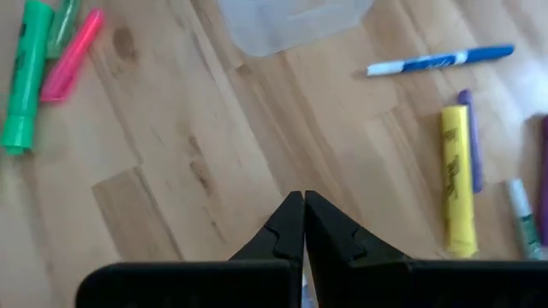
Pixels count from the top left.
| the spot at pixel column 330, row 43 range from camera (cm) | 24 |
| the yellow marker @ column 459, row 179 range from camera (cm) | 22 |
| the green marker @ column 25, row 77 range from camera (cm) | 21 |
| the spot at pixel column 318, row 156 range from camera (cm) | 23 |
